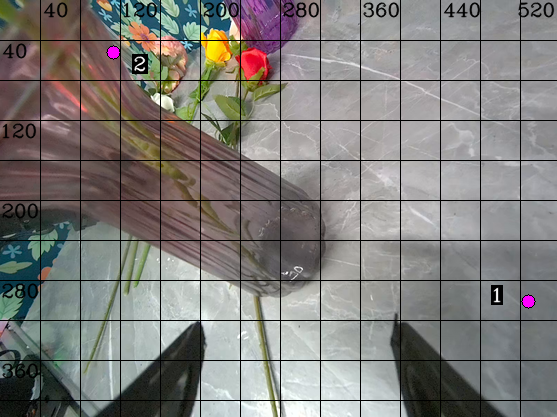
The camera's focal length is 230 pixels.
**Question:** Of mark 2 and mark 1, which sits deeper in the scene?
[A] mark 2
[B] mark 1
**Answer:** B

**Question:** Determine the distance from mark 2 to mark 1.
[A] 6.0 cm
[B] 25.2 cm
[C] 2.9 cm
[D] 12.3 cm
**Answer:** B

